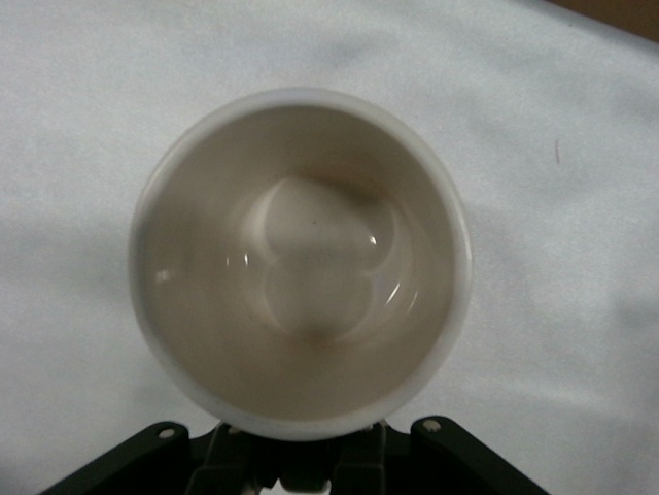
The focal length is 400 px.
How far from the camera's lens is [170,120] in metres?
0.20

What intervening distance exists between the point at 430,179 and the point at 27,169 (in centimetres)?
20.1

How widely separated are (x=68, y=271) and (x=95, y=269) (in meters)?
0.01

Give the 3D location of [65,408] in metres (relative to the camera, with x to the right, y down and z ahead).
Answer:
(-0.131, 0.078, 0.194)

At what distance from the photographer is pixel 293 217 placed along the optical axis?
0.625ft

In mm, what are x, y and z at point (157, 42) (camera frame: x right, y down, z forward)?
(-88, -104, 199)

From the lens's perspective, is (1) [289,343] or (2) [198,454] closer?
(2) [198,454]

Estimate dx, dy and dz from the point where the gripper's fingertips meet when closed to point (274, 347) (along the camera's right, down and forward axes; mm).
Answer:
(-16, -15, 20)

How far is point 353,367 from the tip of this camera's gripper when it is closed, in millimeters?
23

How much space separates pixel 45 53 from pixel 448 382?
260 millimetres

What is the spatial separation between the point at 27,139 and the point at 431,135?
203 millimetres

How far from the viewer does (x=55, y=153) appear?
0.654 ft

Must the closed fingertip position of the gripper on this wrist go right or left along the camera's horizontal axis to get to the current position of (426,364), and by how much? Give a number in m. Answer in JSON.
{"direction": "right", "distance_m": 0.057}

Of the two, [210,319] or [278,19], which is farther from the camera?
[278,19]

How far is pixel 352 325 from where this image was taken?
193 mm

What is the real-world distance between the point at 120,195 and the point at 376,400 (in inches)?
6.26

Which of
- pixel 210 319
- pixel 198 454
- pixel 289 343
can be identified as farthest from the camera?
pixel 289 343

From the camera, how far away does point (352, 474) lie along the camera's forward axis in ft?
0.29

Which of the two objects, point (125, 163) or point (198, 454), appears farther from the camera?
point (125, 163)

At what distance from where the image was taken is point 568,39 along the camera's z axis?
19.2 cm

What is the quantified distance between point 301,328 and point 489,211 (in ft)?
0.35

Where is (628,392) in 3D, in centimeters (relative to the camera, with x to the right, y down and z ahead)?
(14.3, 6.9, 19.0)

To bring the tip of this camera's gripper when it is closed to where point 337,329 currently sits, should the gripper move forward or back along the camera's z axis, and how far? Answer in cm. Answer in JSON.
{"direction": "forward", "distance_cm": 2.8}

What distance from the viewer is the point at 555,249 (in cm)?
19.4

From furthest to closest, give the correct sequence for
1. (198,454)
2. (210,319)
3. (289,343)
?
(289,343)
(210,319)
(198,454)

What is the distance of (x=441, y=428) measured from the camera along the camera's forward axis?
106mm

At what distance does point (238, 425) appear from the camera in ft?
0.35
